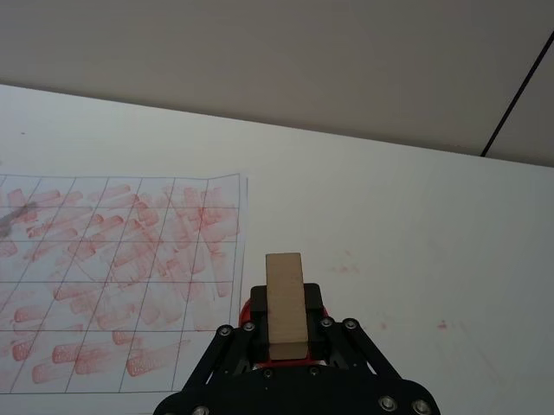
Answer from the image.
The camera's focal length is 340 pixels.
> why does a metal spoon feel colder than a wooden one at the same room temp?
Metal conducts heat away from your hand much faster than wood does.
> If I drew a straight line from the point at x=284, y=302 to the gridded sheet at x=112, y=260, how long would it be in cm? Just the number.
18.1
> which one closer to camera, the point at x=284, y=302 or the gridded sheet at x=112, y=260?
point at x=284, y=302
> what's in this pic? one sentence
A black gripper with a wooden block at its jaws over a white table, next to a gridded paper covered in red smudges.
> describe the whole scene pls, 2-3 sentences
A white tabletop with a plain pale wall behind it. On the left is a white sheet with a printed grid, covered in faded red marks plus a grey smear near its left edge. At the bottom, a black gripper has a light wooden block between its jaws, with something red showing around it.
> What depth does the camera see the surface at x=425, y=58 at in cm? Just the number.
30.4
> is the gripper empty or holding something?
holding a wooden block
